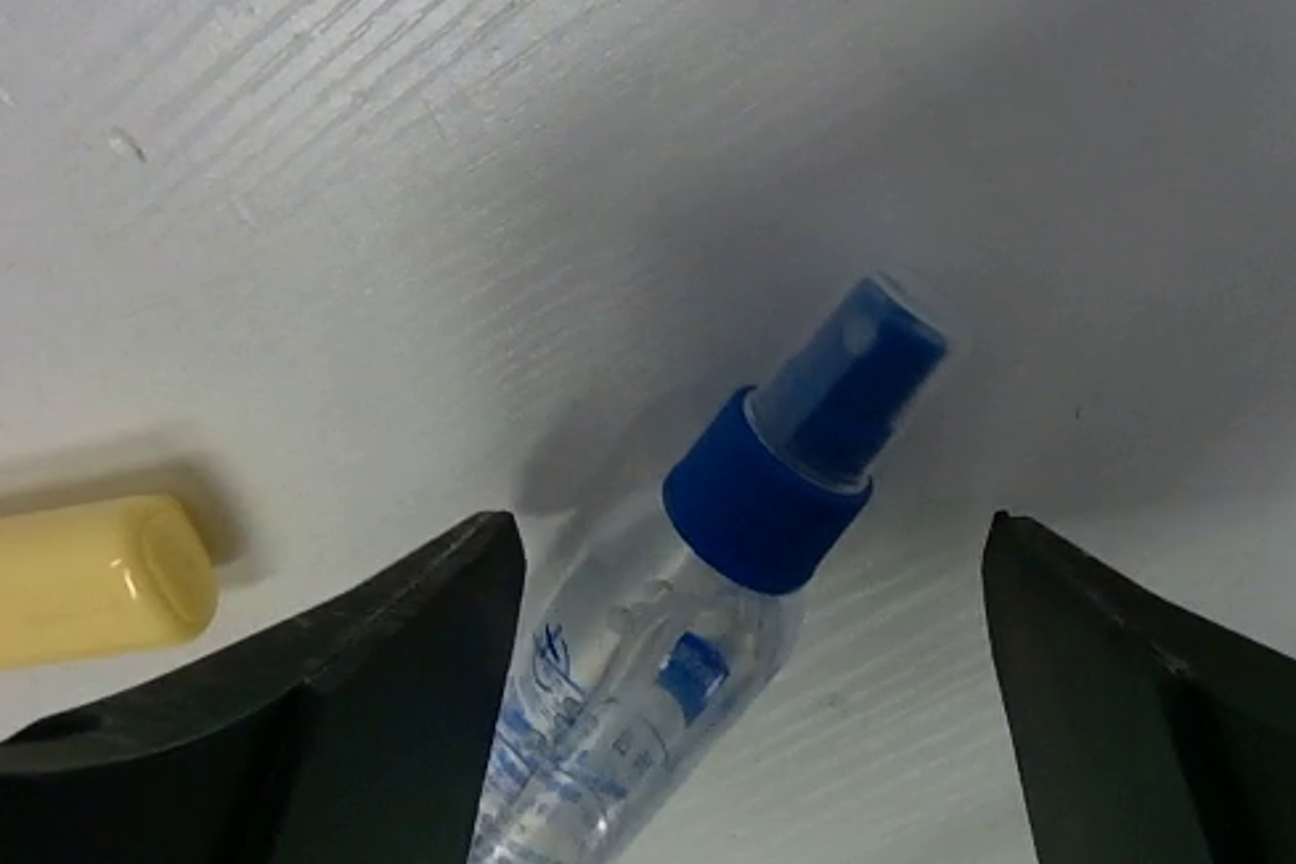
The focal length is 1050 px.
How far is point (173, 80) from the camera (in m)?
0.127
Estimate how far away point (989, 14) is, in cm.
12.1
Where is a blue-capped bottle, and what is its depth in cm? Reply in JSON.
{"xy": [648, 669], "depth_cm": 13.6}
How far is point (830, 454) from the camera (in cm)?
13.0
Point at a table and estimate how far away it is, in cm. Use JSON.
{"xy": [1024, 30], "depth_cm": 12.1}
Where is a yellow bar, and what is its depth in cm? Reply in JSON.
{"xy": [43, 584], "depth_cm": 14.3}
